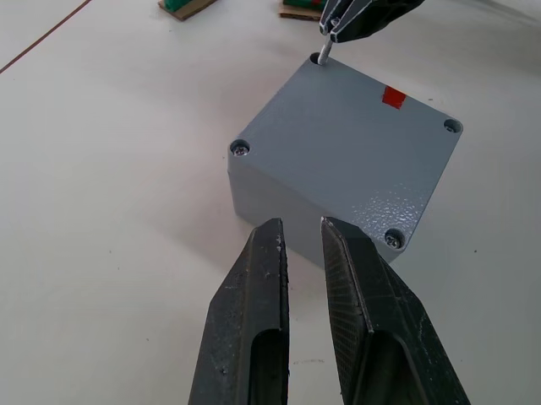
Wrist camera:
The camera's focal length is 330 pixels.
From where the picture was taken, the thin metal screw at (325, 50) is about 15 cm away.
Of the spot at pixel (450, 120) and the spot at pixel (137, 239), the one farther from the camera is the spot at pixel (137, 239).
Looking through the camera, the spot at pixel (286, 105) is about 14 cm away.
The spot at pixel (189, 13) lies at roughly 24 cm from the camera.
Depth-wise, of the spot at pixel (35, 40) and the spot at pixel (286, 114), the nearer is the spot at pixel (286, 114).
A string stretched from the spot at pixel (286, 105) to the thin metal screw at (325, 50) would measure 3 cm.
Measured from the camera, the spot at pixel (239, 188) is 15 cm away.
